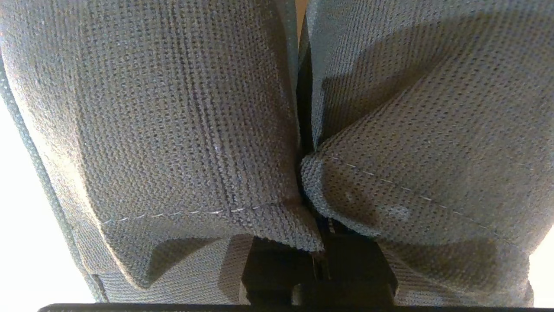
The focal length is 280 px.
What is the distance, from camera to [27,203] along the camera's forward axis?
0.785 feet
